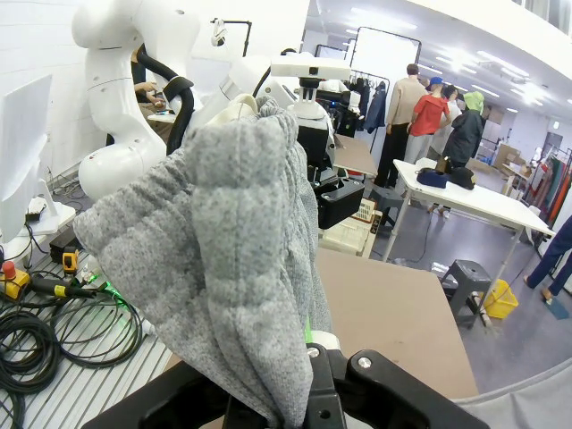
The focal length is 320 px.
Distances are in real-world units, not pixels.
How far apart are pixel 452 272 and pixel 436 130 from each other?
226.1 centimetres

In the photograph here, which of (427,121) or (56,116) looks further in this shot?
(427,121)

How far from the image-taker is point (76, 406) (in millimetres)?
467

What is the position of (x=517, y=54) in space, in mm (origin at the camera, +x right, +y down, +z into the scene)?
(3280, -2394, 3273)

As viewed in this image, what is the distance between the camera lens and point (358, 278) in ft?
2.68

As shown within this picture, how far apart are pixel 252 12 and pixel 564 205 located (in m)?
4.49

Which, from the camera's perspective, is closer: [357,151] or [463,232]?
[357,151]

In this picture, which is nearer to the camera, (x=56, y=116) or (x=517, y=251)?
(x=56, y=116)

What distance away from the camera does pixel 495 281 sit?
2065mm

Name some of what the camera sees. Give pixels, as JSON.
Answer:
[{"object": "fabric", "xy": [223, 259]}]

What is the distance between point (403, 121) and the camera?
393.5cm

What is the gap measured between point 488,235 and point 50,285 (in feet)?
14.41

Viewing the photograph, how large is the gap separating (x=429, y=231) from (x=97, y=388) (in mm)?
3468

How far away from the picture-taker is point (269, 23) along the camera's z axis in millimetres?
3344

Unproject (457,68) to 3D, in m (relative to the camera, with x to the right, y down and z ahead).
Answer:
(3.353, -3.037, 5.224)

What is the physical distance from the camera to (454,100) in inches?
150.08

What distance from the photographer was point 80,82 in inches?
104.17

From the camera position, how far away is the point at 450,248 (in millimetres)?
3091
